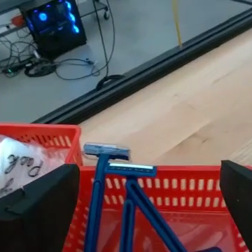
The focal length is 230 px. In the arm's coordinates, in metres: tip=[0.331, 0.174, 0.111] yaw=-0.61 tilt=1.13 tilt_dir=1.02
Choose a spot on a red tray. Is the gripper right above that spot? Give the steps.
Red tray: at (182, 192)
Going straight down, the gripper lands at: (155, 231)
Gap right in the image ≈ 0.026 m
Gap up in the image ≈ 0.032 m
Image right, in the arm's axes = (cos(yaw), sin(yaw)) = (cos(-0.61), sin(-0.61)) = (0.820, -0.573)
Image up, in the arm's axes = (-sin(yaw), cos(yaw)) = (0.573, 0.820)
Move = gap right · image right + gap up · image up = 0.026 · (0.820, -0.573) + 0.032 · (0.573, 0.820) = (0.040, 0.011) m
Goal = tip + move = (0.331, 0.174) + (0.040, 0.011) = (0.371, 0.185) m
Length of the move = √(0.040² + 0.011²) = 0.041 m
Lined up (within 0.02 m)? 0.041 ≥ 0.02, so no
